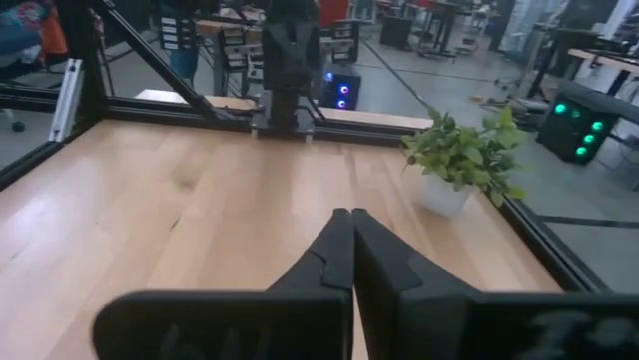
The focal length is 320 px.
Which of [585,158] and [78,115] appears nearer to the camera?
[78,115]

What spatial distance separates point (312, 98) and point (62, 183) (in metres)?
0.426

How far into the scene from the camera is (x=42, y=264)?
33.0cm

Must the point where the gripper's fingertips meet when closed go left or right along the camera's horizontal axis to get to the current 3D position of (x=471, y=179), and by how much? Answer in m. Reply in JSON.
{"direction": "right", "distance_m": 0.181}

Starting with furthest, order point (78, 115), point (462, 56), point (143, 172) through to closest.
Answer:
point (462, 56)
point (78, 115)
point (143, 172)

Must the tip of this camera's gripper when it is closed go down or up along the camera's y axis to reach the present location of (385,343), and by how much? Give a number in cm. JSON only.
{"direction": "down", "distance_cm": 1.7}

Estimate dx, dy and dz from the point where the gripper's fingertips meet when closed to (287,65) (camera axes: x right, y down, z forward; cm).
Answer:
(-4.8, -15.3, 28.0)

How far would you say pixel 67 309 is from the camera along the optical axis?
11.55 inches

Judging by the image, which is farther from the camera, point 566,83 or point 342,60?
point 566,83

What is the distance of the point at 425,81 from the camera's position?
15.727 ft

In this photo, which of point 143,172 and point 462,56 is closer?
point 143,172

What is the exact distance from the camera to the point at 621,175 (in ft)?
9.058

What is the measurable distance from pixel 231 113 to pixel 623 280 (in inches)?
84.13

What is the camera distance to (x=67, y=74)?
55.9 centimetres

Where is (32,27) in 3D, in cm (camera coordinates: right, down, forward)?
(-208.3, -109.0, 233.8)

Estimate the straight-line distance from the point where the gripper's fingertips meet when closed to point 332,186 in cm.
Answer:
41.5

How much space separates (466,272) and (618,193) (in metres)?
2.997

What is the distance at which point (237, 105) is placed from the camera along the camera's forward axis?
29.87 inches

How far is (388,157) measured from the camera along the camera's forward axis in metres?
0.636

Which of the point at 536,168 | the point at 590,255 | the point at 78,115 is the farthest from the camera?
the point at 536,168

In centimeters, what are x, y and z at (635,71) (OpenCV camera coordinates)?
(249.6, -83.1, 252.8)

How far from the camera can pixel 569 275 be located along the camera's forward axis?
389mm

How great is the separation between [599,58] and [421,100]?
1.641 metres

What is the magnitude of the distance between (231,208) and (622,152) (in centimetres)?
379.4

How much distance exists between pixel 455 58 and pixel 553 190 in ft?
11.799

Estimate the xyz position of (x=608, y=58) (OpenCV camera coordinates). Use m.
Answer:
(2.515, -1.028, 2.777)

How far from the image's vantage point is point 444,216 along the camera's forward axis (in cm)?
48.8
